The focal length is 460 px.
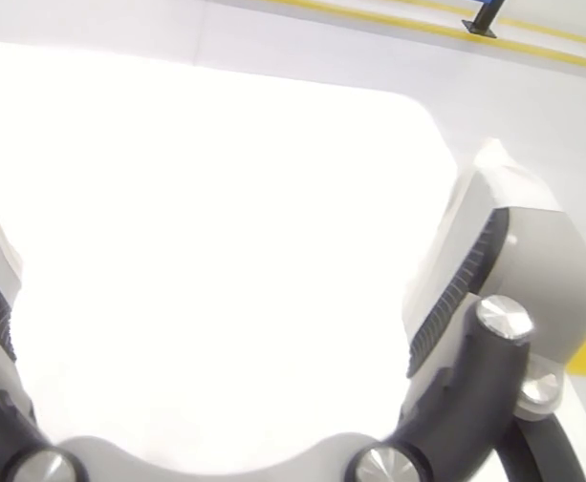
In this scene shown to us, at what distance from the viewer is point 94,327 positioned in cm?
21.9

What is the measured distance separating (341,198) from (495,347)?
244 millimetres

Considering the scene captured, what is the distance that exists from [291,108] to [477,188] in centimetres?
29.5

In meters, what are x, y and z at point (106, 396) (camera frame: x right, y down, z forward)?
(-0.082, 0.069, 0.203)

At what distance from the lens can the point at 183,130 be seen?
1.062 feet

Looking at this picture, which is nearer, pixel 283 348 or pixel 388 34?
pixel 283 348

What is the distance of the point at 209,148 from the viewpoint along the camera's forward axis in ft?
1.046

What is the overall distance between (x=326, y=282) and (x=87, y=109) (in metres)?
0.211

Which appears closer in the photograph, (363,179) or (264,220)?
(264,220)

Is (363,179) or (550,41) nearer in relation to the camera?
(363,179)

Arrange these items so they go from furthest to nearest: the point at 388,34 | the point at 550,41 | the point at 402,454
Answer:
the point at 550,41
the point at 388,34
the point at 402,454

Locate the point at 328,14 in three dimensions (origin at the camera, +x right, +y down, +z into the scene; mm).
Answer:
(163, -1000, 1949)

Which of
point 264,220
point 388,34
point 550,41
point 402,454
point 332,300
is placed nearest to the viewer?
point 402,454

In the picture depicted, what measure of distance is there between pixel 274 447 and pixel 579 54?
9.066 ft

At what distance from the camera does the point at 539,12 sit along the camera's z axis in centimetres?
225.6

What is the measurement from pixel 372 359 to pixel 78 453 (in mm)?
202

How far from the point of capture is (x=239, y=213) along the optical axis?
0.287 meters

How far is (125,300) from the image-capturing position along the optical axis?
233mm

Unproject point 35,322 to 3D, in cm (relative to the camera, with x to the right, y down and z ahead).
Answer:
(-12.4, 4.0, 21.3)

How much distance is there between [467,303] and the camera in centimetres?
8.7

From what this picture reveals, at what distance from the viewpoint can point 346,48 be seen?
1.808m

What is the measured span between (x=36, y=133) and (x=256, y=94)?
17.6cm

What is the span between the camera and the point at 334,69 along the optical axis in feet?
5.539
